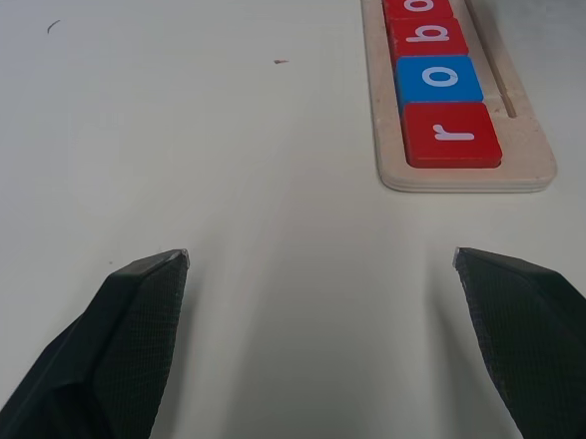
### I'd like the distance from the camera to the letter blocks @ (x=433, y=54). [inches]
I'd say 6.7 inches.

### I'd like the distance from the camera to the point at (x=481, y=147). [inches]
I'd say 5.5 inches.

### I'd like the distance from the camera to the point at (x=327, y=299). [inches]
I'd say 4.7 inches.

### I'd like the distance from the camera to the point at (x=143, y=389). [inches]
I'd say 2.9 inches.

